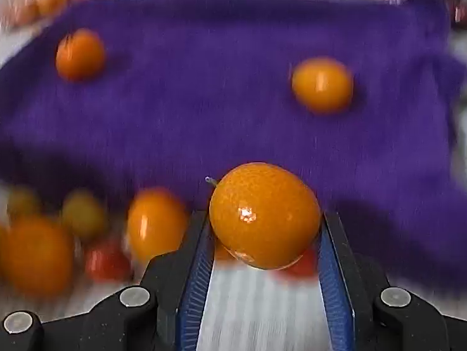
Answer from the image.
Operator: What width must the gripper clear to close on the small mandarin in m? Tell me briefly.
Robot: Around 0.032 metres across.
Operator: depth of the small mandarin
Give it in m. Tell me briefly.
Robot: Depth: 0.105 metres.
